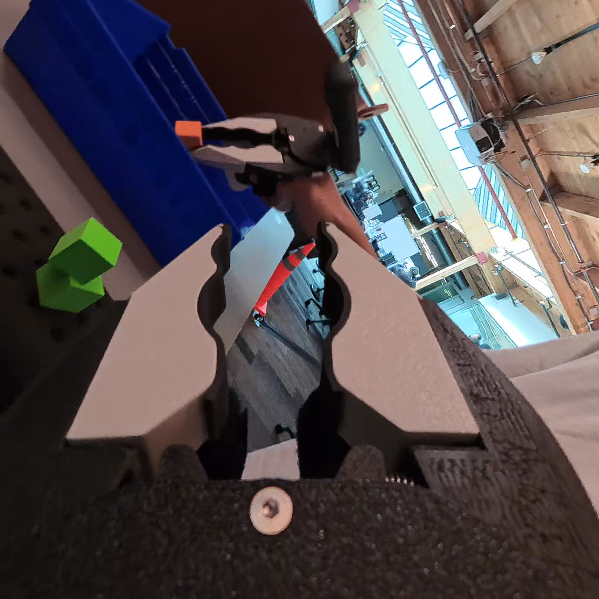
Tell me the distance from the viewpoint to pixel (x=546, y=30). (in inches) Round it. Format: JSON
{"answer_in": 136}
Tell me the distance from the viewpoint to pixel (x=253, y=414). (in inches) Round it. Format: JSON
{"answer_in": 93}
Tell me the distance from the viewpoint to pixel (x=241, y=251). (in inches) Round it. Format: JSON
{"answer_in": 23}
